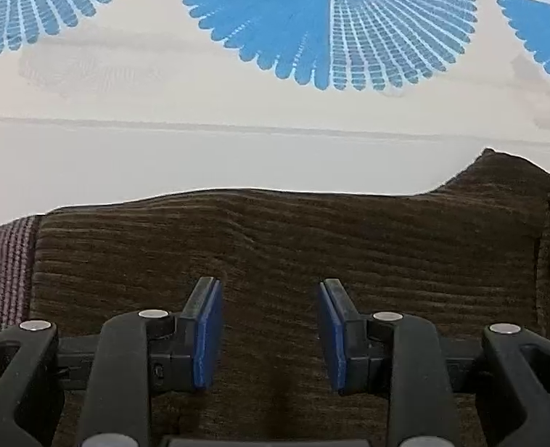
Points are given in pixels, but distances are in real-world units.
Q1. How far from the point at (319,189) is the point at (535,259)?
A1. Somewhere around 5.8 inches.

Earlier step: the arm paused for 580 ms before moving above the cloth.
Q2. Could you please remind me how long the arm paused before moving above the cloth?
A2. 580 ms.

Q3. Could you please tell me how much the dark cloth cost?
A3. Sorry, I can't tell from the photo.

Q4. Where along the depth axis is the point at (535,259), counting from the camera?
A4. 12.5 inches, roughly.

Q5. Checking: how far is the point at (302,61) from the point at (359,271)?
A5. approx 6.9 inches

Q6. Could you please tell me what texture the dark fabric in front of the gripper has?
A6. The dark fabric has a ribbed texture with many fine, parallel ridges.

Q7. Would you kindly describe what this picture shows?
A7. A black robotic gripper with blue pads on its fingers is positioned over a dark brown ribbed garment or cloth, which lies on a white surface with blue fan-shaped designs near the top.

